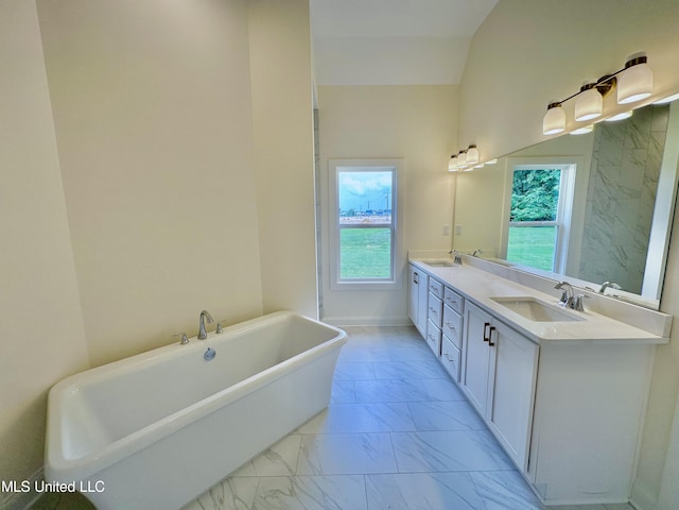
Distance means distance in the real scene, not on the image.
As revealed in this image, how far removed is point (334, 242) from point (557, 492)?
8.92 ft

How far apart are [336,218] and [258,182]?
4.37 feet

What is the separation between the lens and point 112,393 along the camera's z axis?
1.44 metres

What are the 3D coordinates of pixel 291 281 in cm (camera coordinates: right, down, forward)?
(-42, 23, 233)

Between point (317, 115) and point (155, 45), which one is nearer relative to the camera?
point (155, 45)

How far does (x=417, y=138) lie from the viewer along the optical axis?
127 inches

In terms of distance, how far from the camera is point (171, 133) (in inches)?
69.7

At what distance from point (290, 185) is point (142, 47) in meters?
1.21

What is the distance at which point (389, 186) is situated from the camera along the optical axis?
3363 mm

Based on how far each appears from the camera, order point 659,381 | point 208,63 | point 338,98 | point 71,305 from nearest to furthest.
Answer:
point 659,381 → point 71,305 → point 208,63 → point 338,98

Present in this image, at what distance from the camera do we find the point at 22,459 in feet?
4.25

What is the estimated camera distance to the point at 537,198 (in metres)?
2.07

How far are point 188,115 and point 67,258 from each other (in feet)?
3.77

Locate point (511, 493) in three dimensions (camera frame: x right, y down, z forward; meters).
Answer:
(0.89, 1.23, 1.38)

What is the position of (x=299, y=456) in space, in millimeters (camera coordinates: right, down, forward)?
(-240, 1211, 1602)

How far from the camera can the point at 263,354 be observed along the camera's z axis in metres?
2.07

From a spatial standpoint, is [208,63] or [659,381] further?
[208,63]

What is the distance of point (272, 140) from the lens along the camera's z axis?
216cm

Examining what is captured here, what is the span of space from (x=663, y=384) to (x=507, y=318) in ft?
2.12

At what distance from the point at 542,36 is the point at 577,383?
7.49 feet

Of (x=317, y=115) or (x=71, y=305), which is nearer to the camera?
(x=71, y=305)

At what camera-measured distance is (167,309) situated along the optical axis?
6.09ft

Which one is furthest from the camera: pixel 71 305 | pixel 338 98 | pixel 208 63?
pixel 338 98
